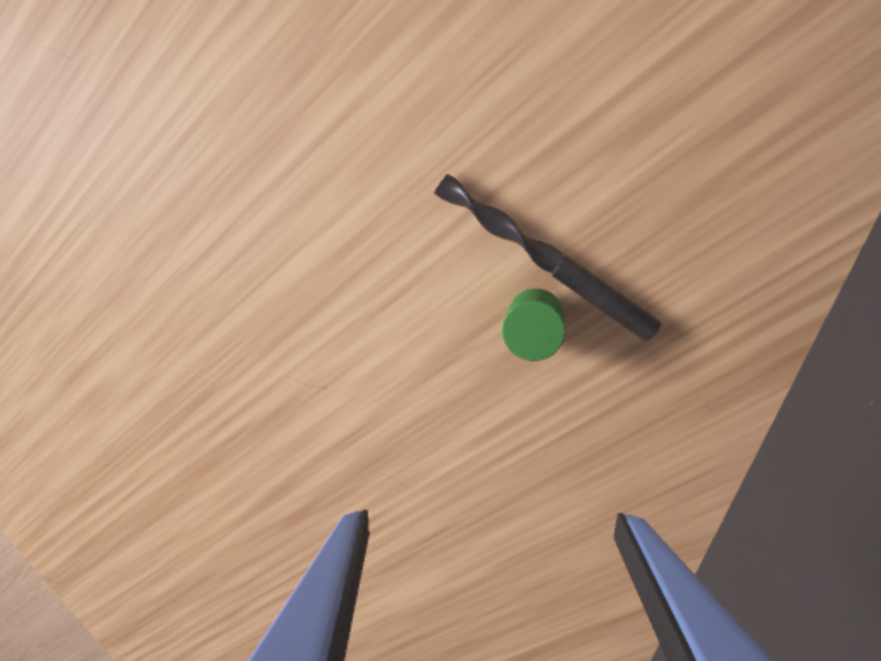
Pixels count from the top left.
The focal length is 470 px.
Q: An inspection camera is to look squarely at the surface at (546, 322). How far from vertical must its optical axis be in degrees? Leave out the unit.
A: 0
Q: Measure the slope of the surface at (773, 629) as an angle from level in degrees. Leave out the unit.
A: 90
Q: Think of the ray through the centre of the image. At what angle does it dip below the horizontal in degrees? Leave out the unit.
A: 70
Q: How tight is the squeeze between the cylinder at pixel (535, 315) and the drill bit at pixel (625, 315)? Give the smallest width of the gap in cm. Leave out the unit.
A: 0.7
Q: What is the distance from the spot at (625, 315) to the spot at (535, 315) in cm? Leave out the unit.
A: 4.2
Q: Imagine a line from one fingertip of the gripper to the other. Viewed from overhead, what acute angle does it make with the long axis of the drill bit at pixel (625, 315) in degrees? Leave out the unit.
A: 33
